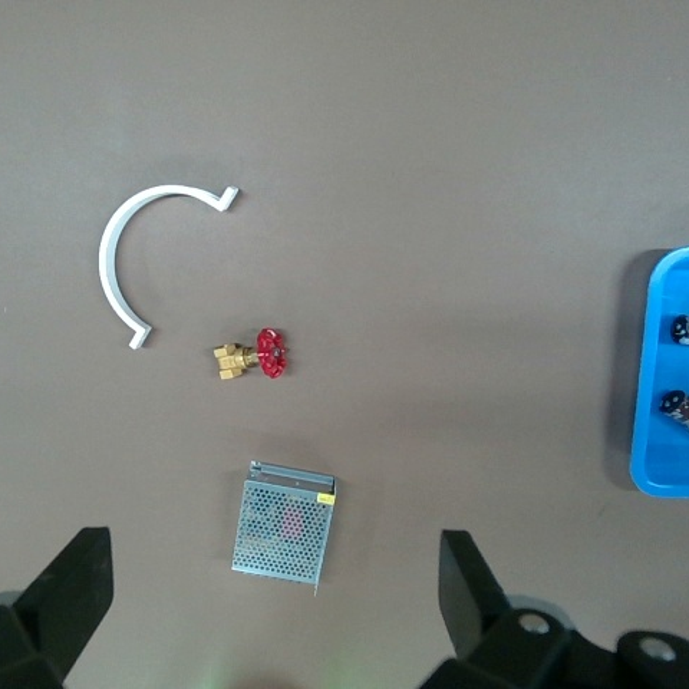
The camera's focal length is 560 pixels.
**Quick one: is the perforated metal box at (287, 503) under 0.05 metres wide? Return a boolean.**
false

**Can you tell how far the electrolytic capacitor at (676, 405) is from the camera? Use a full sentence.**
Relative to the camera, the electrolytic capacitor at (676, 405) sits at a depth of 0.578 metres.

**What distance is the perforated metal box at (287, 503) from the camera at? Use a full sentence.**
Looking through the camera, the perforated metal box at (287, 503) is about 0.604 metres away.

